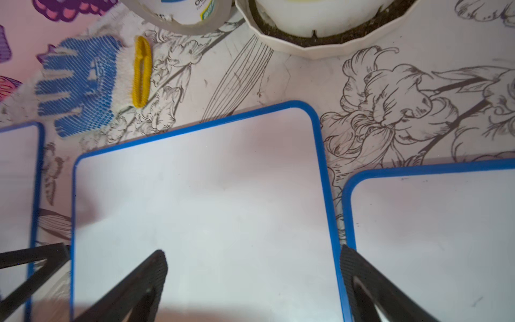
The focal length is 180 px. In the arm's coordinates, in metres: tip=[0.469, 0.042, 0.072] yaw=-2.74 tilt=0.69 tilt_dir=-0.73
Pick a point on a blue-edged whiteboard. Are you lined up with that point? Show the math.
Blue-edged whiteboard: at (217, 191)
Spot straight below the gripper: (277, 234)
Gap right in the image ~ -0.056 m
Gap up in the image ~ 0.031 m
Image right, in the arm's axes = (cos(yaw), sin(yaw)) = (cos(-2.74), sin(-2.74)) = (-0.920, -0.391)
Image up, in the arm's axes = (-sin(yaw), cos(yaw)) = (0.391, -0.920)
Move = gap right * image right + gap up * image up = -0.056 * (-0.920, -0.391) + 0.031 * (0.391, -0.920) = (0.064, -0.007) m
New position = tip + move = (0.469, 0.042) + (0.064, -0.007) = (0.533, 0.035) m
Distance to move = sqrt(0.064**2 + (-0.007)**2) = 0.064 m
Lined up (within 0.02 m)? 0.064 >= 0.02, so no
